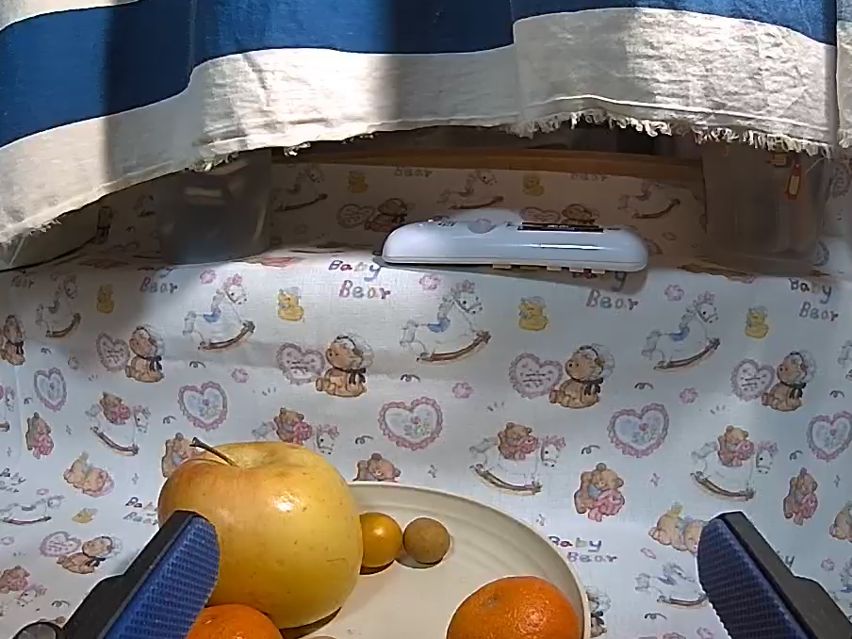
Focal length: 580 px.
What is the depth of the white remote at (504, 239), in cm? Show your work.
Real size ≈ 13.6 cm
Endpoints: (388, 235), (644, 245)
Apparent size = √((644 - 388)² + (245 - 235)²) = 256 px
Distance = focal length · real size / apparent size = 580 · 13.6 / 256 = 30.8 cm
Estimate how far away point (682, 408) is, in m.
0.320
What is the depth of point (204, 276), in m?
0.317
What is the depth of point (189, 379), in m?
0.331
